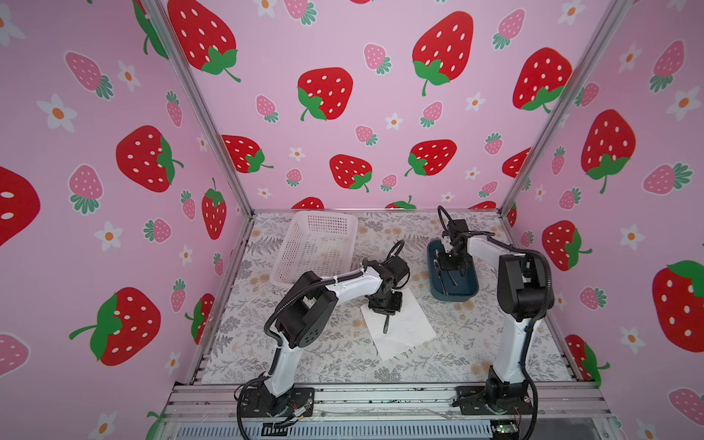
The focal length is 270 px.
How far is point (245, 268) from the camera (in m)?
1.05
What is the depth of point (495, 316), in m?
0.92
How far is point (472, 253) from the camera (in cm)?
75.9
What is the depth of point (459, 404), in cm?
74.7
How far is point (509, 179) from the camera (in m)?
1.16
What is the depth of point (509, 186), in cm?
118.4
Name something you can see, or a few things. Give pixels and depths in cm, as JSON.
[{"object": "right aluminium corner post", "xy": [540, 159], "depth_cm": 103.6}, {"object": "aluminium corner frame post", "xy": [246, 191], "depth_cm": 119.4}]
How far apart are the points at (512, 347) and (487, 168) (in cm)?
76.3
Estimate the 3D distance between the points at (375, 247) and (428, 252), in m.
0.22
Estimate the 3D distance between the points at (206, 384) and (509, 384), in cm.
83.3
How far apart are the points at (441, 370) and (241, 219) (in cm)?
104.1
